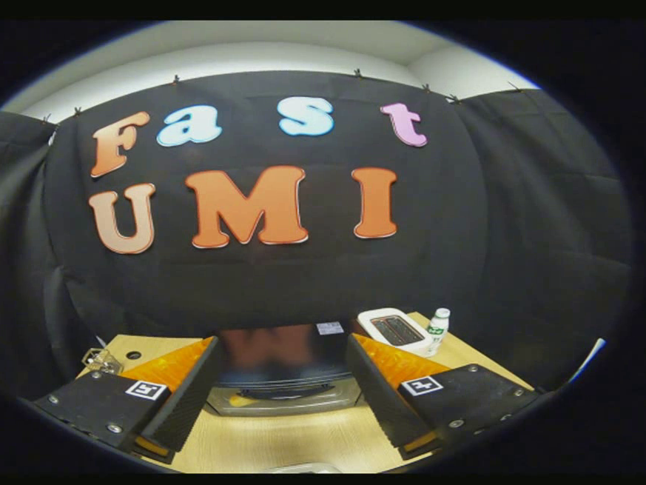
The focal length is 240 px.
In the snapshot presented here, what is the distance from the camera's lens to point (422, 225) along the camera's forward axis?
860mm

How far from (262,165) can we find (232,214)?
0.196 meters

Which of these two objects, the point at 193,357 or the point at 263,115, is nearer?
the point at 193,357

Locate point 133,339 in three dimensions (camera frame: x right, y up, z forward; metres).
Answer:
(-0.741, -0.443, 0.671)

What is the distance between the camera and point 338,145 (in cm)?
73.3

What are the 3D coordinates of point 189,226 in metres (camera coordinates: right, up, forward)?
(-0.421, 0.063, 0.685)

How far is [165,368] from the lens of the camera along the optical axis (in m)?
0.084

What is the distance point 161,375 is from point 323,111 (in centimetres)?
85.4

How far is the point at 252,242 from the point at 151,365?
2.204ft

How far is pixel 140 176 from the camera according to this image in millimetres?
604

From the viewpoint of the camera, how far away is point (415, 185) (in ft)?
2.699

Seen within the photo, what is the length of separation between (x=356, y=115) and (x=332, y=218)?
17.09 inches

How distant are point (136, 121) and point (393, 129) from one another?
92.2 centimetres

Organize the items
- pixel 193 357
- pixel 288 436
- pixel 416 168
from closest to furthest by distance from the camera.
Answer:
pixel 193 357
pixel 288 436
pixel 416 168

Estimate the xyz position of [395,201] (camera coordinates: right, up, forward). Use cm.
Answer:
(25.8, 16.4, 81.6)

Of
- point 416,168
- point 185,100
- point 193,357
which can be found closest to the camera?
point 193,357

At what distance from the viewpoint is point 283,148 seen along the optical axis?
0.693 m

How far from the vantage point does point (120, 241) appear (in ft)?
2.066

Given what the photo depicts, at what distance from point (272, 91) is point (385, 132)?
418 mm

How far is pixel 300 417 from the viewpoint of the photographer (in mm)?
413

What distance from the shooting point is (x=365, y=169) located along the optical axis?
30.20 inches

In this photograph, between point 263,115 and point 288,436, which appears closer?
point 288,436
